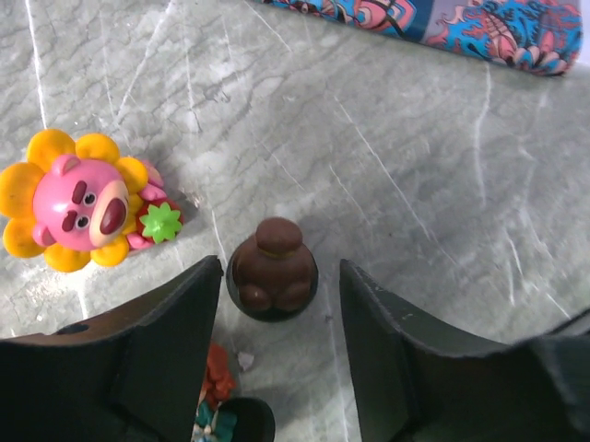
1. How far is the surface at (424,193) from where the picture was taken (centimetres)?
Roughly 18.9 centimetres.
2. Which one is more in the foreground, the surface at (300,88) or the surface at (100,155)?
The surface at (100,155).
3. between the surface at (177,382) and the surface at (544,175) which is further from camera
The surface at (544,175).
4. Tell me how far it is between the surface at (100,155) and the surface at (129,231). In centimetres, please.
Roughly 3.5 centimetres.
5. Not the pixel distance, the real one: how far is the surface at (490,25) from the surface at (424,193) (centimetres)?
Roughly 8.6 centimetres.
